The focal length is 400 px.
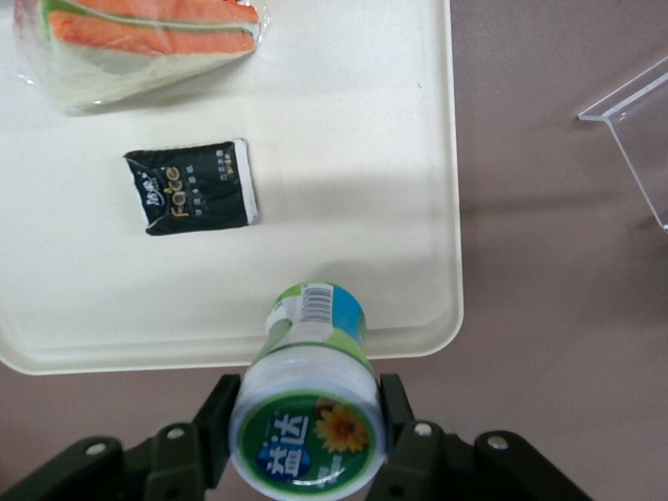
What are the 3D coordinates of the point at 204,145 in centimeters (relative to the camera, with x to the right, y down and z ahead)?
(-8.2, -6.4, 24.4)

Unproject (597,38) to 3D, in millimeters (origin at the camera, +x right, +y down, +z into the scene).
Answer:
(148, -122, 227)

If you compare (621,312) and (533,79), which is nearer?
(533,79)

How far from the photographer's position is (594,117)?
9.45 inches

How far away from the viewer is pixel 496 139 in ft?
0.82

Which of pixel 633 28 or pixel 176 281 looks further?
pixel 176 281

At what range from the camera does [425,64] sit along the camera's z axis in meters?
0.24

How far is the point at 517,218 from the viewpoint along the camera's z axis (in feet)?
0.87

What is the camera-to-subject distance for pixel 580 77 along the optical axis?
0.769 ft

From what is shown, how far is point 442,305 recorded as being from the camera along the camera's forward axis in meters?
0.29

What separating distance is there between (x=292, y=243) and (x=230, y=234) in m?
0.05

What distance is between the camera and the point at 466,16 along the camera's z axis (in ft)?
0.76

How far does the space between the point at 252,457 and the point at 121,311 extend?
23.3 centimetres

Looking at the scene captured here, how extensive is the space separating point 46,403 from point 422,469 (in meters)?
0.40

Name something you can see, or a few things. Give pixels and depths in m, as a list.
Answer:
- black packet [196,190]: 0.249 m
- tray [355,125]: 0.255 m
- green gum [309,407]: 0.131 m
- wrapped sandwich [130,37]: 0.171 m

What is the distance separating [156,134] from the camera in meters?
0.27

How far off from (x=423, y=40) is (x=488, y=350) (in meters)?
0.21

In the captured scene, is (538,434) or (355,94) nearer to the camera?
(355,94)
